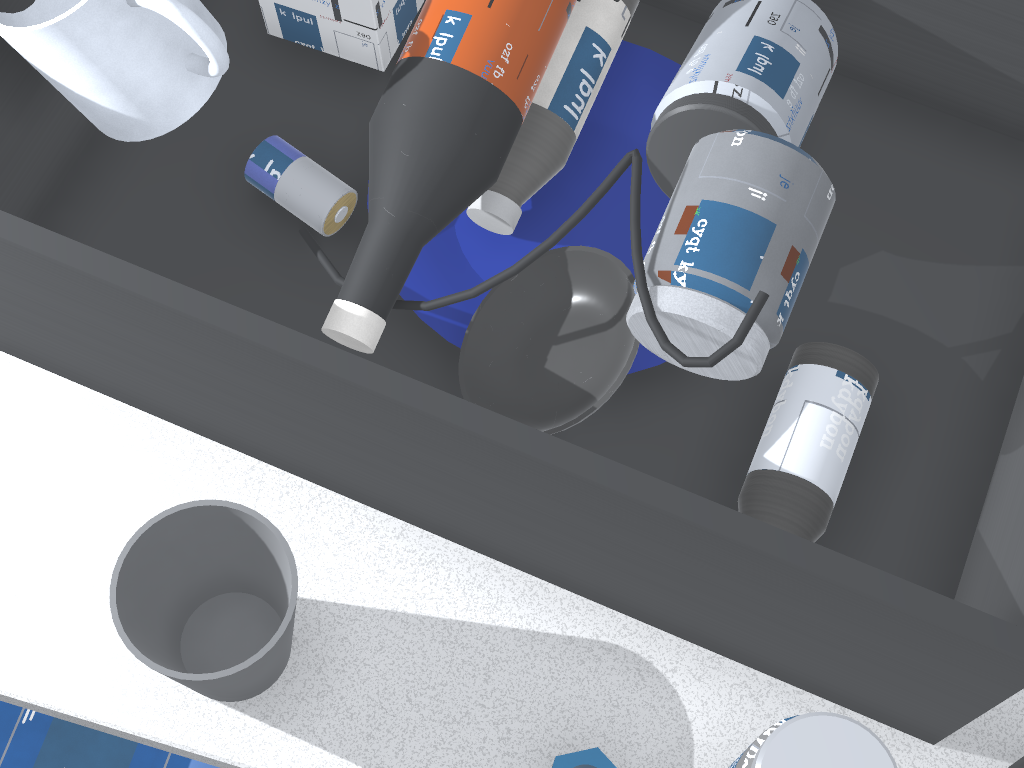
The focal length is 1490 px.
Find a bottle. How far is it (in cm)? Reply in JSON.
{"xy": [556, 110], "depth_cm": 86.6}
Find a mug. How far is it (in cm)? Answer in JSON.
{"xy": [124, 59], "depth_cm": 75.4}
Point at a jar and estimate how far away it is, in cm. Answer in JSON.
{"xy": [733, 248], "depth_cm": 71.9}
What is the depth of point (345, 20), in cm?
90.5
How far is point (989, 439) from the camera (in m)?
0.858
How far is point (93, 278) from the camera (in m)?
0.695
